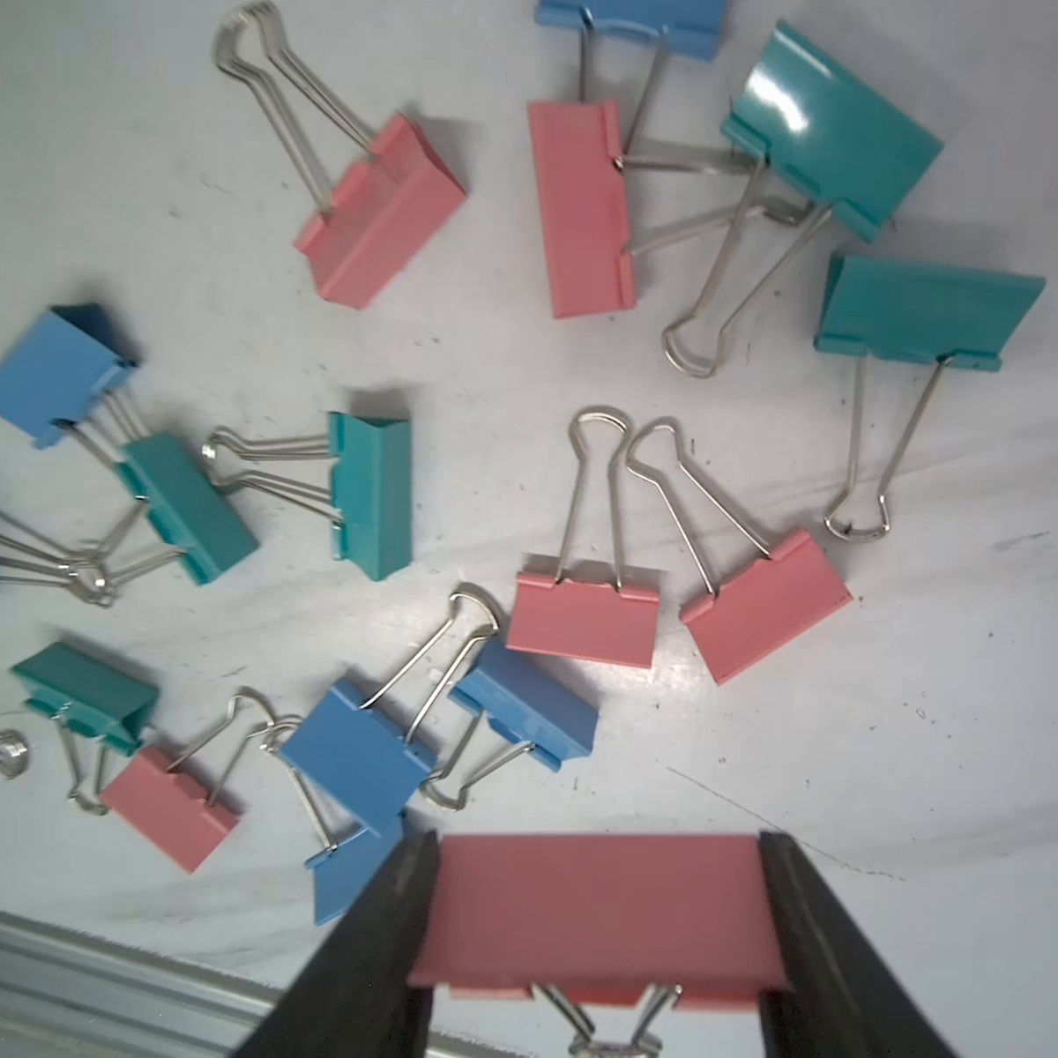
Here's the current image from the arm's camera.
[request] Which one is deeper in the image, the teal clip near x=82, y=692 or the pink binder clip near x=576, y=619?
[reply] The teal clip.
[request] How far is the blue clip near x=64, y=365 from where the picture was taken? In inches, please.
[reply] 8.0 in.
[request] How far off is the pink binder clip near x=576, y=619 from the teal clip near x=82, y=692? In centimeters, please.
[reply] 20.7 cm.
